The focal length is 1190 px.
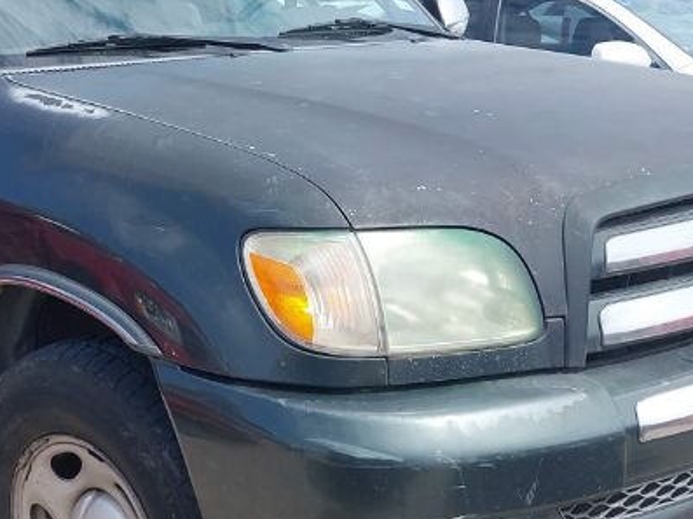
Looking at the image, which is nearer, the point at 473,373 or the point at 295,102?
the point at 473,373

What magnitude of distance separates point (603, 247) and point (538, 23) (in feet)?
17.1

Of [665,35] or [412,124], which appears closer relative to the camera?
[412,124]

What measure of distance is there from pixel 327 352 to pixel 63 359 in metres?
0.65

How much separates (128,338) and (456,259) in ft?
2.04

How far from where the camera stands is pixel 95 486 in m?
2.43

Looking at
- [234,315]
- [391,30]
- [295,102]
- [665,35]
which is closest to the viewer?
[234,315]

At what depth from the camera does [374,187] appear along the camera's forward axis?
2173 mm

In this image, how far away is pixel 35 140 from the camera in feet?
8.35

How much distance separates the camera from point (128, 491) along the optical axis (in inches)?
91.5

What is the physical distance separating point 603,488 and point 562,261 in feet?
1.33

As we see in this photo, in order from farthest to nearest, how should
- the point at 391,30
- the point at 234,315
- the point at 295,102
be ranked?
the point at 391,30, the point at 295,102, the point at 234,315

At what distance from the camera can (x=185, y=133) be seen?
2.36m

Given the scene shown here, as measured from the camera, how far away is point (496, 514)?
2.06 meters

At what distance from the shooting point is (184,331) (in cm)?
213

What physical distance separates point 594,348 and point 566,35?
5.10m

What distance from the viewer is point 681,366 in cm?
230

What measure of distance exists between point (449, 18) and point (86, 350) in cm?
213

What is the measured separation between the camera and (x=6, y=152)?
2.60m

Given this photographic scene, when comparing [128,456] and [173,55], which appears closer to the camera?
[128,456]

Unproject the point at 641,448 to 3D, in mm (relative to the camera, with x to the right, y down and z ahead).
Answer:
(516, 332, 2167)

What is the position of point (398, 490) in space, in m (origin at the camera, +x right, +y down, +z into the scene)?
(0.08, 0.38, 1.98)

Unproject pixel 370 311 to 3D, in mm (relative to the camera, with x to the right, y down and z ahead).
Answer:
(41, 91, 2086)
